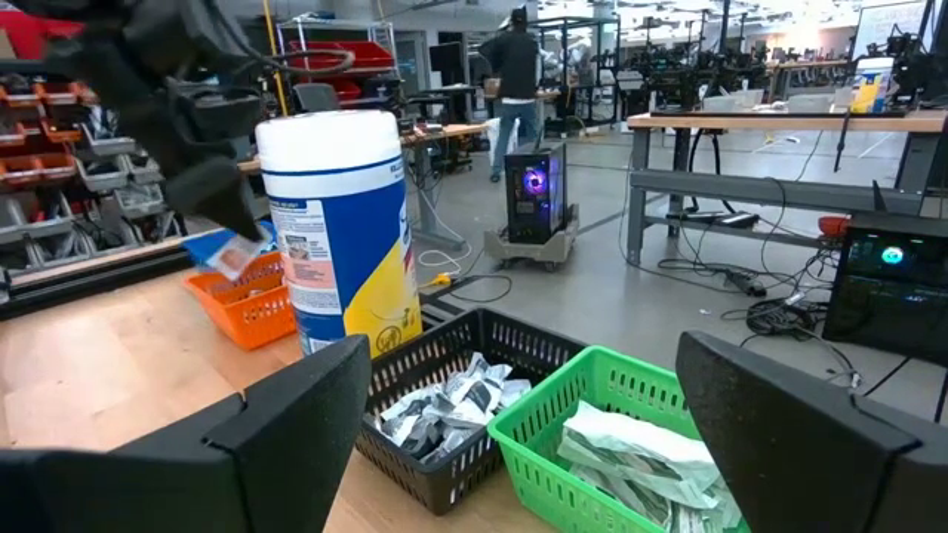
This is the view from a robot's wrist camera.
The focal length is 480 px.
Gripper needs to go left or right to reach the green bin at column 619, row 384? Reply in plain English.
To line up with the green bin at column 619, row 384, the gripper must shift right.

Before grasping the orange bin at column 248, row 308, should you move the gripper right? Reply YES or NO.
NO

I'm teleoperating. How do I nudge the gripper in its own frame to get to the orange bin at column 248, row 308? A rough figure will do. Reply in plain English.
The fingertips will meet the orange bin at column 248, row 308 after a gripper-frame move of 22 centimeters to the left, 13 centimeters down and 30 centimeters forward.

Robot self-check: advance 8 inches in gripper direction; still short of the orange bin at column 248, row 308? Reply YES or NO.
YES

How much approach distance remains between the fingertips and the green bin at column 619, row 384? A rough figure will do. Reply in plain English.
Moving straight along its axis, the tool tip reaches the level of the green bin at column 619, row 384 after 17 centimeters.

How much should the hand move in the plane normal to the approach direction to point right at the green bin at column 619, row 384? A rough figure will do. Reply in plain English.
In the end effector's frame, pointing the fingers straight at the green bin at column 619, row 384 calls for a shift of 8 centimeters to the right and 13 centimeters down.

